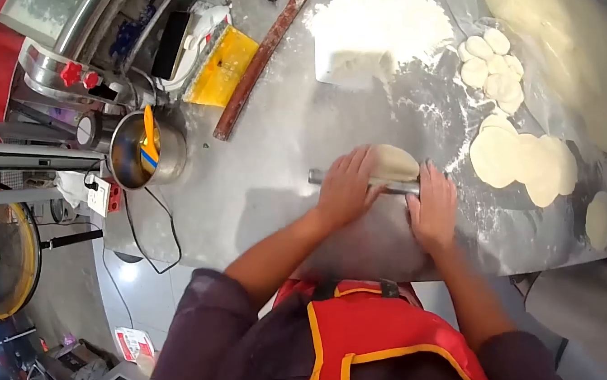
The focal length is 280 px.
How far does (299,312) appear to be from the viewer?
297 mm

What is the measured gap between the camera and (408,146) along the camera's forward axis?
493 millimetres

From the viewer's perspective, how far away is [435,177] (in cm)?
45.4

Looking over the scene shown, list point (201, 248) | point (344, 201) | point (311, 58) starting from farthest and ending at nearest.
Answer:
point (201, 248) > point (311, 58) > point (344, 201)

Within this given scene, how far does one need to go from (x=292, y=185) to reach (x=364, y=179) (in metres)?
0.149

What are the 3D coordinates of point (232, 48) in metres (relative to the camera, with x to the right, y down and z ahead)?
(-0.155, -0.293, 0.517)

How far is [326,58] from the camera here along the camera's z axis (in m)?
0.499

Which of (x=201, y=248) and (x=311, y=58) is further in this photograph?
(x=201, y=248)

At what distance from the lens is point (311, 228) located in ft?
1.402

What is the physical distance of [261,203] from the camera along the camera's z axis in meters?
0.527

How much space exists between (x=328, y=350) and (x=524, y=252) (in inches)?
20.46

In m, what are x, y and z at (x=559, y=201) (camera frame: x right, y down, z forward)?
(0.575, 0.027, 0.429)

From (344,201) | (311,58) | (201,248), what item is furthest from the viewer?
(201,248)

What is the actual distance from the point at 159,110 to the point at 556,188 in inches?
35.77

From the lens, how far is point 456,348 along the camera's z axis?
0.198m

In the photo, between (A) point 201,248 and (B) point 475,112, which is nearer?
(B) point 475,112

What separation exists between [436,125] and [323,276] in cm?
36.1

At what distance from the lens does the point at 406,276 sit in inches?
20.41

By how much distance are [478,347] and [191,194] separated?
603 mm

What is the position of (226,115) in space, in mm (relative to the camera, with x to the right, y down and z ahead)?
(-155, -146, 523)

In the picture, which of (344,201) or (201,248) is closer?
(344,201)

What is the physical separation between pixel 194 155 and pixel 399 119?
430mm

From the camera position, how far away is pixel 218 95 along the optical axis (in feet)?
1.718
